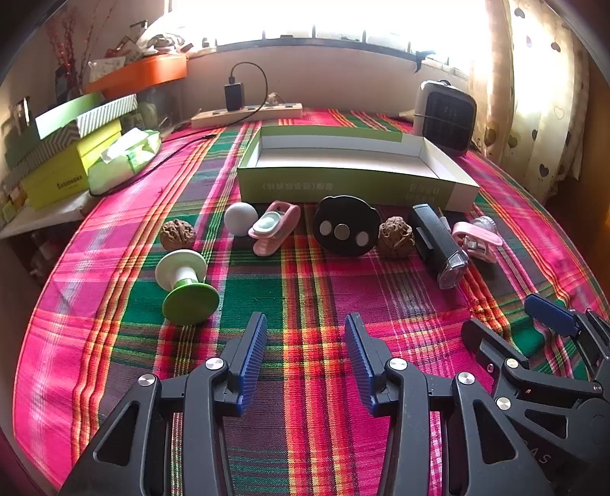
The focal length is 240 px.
Distance (pixel <171, 162>, the green-and-white spool at <187, 284>) ... 282 millimetres
the green-and-white spool at <187, 284> range from camera ... 105 millimetres
measured distance the black bike light at <439, 244> to the white ball at <240, 218> ... 141 millimetres
depth order the empty green-and-white box at <355, 183> vs the white ball at <240, 218> - farther ... the empty green-and-white box
depth reading for the tissue pack at <126, 158> ... 235 millimetres
the black round disc at <345, 225> distance from the empty green-and-white box at <355, 183> ... 60 millimetres
depth at pixel <240, 72> ... 481 millimetres
closer to camera (the power strip at <248, 115> vs the black round disc at <345, 225>) ... the black round disc
